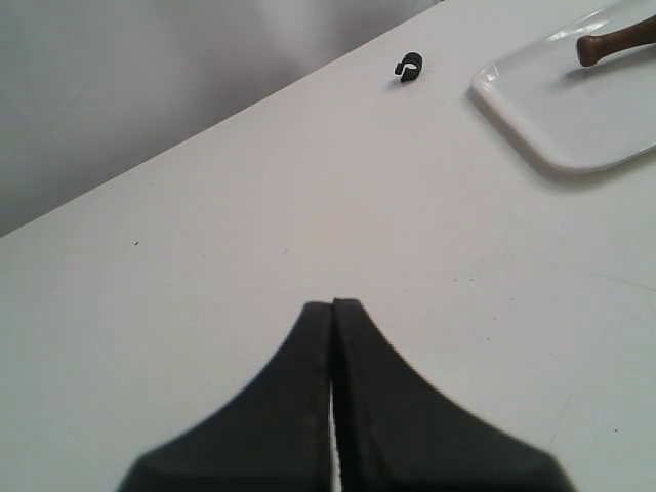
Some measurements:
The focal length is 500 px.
### depth of the surface at 204,156 relative to the surface at 154,392, how much more
Give it in millimeters. A rough figure will do.
The surface at 204,156 sits 217 millimeters further back.

### Give me the depth of the surface at 58,63. Give it in millimeters. A rough figure will do.
That's 584 millimeters.

### Give me the range from the camera to the surface at 608,324. Give it in millimeters. A rough figure will do.
255 millimeters or so.

### How far does the camera sit from the surface at 364,257? Give it in millimeters. A rough figure will do.
Its depth is about 367 millimeters.

### what depth is the surface at 541,290 at
Give it in millimeters. A rough figure will do.
The depth is 285 millimeters.

### Looking at this photo, what's the depth of the surface at 513,73? Give it in millimeters. A rough figure will do.
It's 442 millimeters away.

